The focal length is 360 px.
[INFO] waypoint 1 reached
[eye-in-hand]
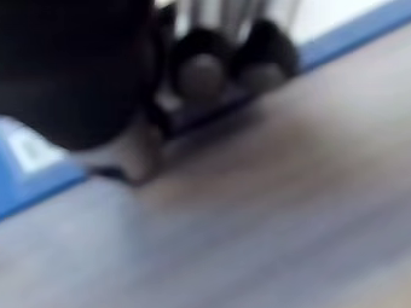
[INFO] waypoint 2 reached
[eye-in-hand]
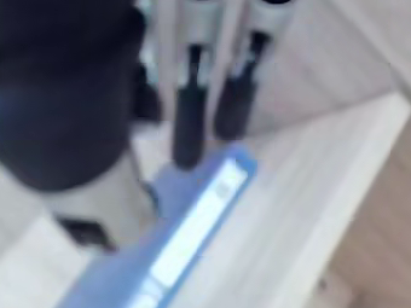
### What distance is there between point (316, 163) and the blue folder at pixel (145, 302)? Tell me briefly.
The straight-line distance between point (316, 163) and the blue folder at pixel (145, 302) is 19 cm.

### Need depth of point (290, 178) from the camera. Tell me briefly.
The camera sees point (290, 178) at a depth of 33 cm.

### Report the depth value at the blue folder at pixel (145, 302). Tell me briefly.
Measured from the camera, the blue folder at pixel (145, 302) is 32 cm away.

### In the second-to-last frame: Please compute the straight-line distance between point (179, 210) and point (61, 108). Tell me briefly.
In the real scene, point (179, 210) and point (61, 108) are separated by 5 cm, point to point.

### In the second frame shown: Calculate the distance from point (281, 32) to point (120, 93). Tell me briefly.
From point (281, 32) to point (120, 93) it is 8 cm.

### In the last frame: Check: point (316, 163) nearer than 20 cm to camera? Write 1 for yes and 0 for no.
0

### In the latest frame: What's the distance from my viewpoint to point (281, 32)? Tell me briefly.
Measured from the camera, point (281, 32) is 13 cm away.

